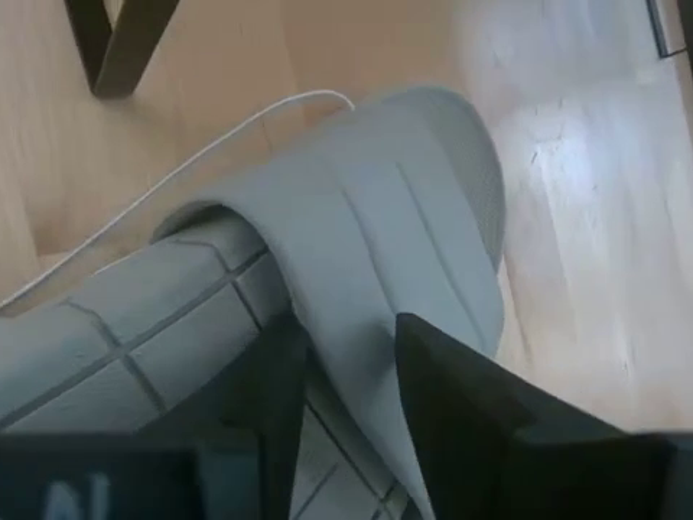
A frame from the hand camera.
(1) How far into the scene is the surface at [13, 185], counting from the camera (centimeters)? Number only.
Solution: 10.4
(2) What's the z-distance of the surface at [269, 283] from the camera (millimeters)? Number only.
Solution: 99
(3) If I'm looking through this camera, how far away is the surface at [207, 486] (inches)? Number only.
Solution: 1.5
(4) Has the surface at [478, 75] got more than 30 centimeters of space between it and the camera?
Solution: no
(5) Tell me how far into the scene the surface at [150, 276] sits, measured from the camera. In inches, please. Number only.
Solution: 3.4
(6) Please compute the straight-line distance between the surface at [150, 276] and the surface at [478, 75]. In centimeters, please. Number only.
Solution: 19.1
